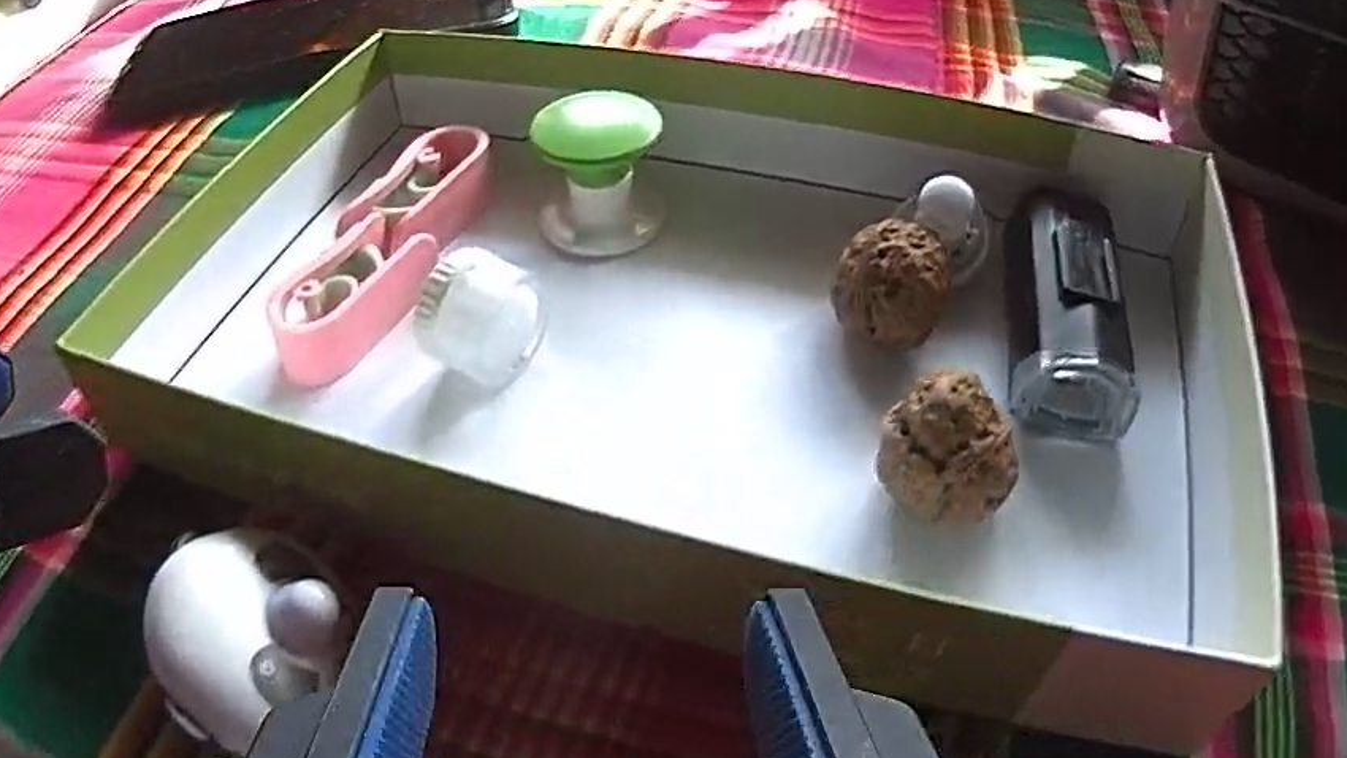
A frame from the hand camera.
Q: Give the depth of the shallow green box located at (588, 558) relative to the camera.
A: About 16.2 centimeters
